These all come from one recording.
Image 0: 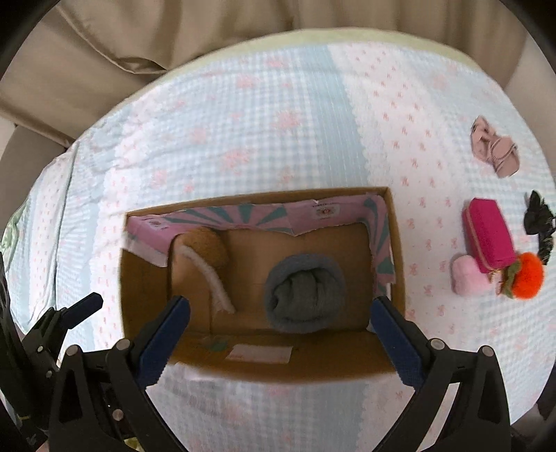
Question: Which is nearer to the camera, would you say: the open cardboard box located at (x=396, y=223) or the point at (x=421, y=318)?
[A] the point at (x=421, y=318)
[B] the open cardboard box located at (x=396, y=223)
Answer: [B] the open cardboard box located at (x=396, y=223)

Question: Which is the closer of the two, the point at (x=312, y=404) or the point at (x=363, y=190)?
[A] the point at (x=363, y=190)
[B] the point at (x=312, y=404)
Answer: [A] the point at (x=363, y=190)

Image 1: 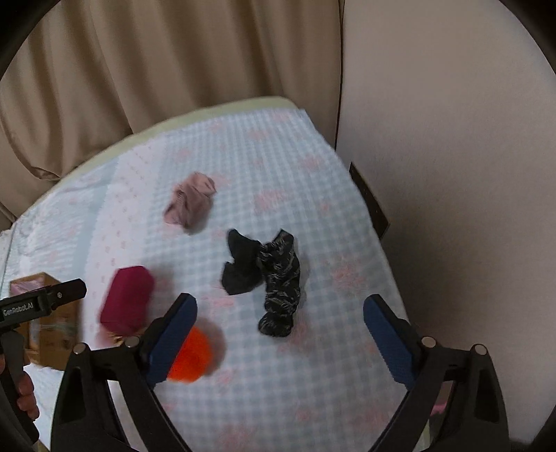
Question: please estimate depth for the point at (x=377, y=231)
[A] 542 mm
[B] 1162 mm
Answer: [A] 542 mm

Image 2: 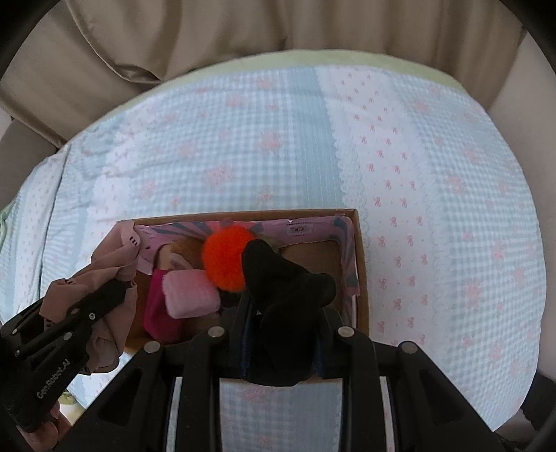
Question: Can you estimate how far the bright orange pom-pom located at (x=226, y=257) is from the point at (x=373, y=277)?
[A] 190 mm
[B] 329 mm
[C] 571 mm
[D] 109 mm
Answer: [A] 190 mm

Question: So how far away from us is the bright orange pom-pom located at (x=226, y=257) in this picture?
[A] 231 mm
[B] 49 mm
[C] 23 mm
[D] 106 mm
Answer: [A] 231 mm

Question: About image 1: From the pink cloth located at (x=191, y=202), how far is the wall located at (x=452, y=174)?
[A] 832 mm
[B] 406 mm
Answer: [B] 406 mm

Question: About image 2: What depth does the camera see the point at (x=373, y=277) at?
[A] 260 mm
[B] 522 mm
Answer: [A] 260 mm

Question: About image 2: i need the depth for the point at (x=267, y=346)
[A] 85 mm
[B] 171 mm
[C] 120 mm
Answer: [A] 85 mm

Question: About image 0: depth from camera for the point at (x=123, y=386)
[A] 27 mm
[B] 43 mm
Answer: [B] 43 mm

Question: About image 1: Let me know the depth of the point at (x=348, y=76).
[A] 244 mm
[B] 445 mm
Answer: [B] 445 mm

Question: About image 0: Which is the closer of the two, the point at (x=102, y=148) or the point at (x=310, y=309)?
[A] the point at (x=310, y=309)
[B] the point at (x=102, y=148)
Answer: [A] the point at (x=310, y=309)

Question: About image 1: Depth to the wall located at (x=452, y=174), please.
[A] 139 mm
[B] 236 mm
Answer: [B] 236 mm

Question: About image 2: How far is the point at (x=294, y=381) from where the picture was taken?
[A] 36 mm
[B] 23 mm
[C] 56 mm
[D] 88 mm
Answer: [D] 88 mm

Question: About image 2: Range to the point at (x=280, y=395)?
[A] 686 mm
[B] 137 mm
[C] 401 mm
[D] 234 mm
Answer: [D] 234 mm

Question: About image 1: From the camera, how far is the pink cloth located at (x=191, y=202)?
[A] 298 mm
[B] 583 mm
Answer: [A] 298 mm

